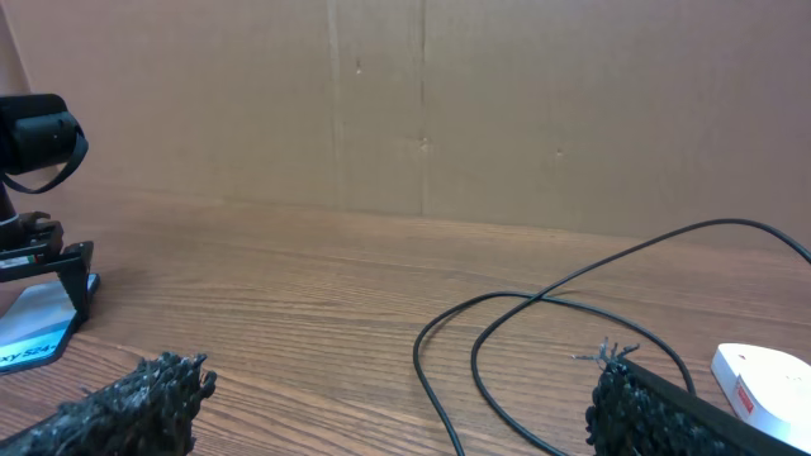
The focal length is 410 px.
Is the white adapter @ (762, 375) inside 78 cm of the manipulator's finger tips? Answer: yes
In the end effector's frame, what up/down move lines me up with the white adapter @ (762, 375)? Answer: down: 15.6 cm
